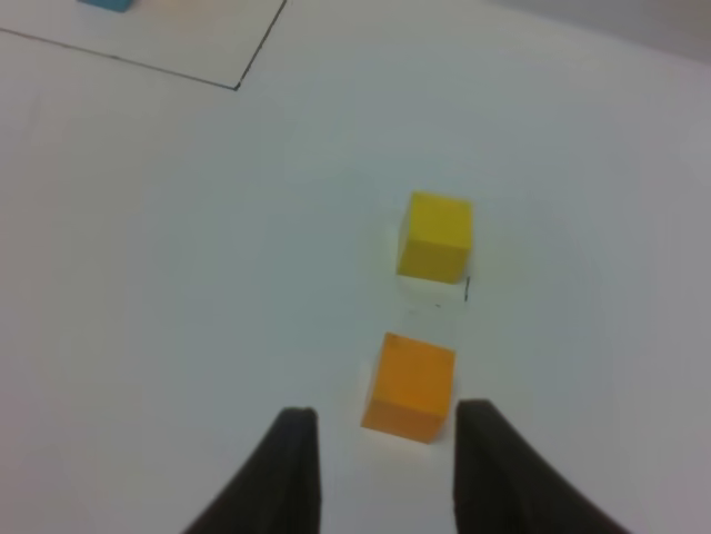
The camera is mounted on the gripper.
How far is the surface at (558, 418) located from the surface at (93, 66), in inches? Straight line: 16 in.
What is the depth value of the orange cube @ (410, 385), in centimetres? Around 35 cm.
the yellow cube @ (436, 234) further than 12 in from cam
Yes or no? yes
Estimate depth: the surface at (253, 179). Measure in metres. The camera is 0.48 m from the surface at (253, 179).
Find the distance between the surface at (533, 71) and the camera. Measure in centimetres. The camera is 61 cm from the surface at (533, 71).
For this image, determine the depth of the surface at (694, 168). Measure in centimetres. Around 57 cm.
